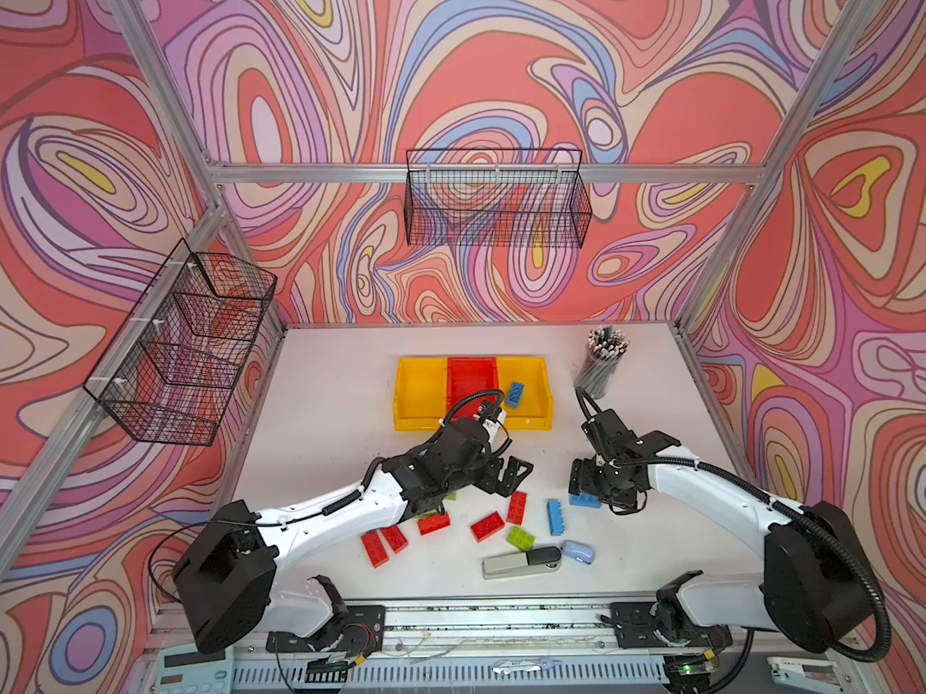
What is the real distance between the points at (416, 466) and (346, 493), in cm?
11.5
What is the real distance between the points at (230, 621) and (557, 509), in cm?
62.9
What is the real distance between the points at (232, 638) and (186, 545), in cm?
52.6
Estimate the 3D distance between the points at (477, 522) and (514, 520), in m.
0.076
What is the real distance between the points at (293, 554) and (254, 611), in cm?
6.8
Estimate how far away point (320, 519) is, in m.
0.476
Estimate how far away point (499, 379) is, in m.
1.028
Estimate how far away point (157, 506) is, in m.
0.778
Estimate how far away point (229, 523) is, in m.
0.436
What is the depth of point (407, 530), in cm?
85.6
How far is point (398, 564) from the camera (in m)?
0.824
